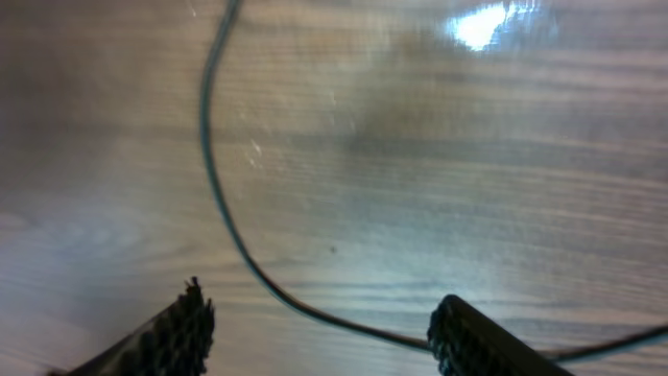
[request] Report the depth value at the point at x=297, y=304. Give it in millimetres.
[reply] Around 251 millimetres.
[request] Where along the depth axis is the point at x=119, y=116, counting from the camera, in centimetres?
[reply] About 24 centimetres from the camera.
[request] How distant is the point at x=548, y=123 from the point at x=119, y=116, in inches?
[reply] Just about 11 inches.
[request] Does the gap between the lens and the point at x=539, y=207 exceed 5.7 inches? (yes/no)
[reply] Yes
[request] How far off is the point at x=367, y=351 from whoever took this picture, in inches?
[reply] Somewhere near 10 inches.
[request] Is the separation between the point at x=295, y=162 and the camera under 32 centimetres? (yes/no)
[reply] Yes
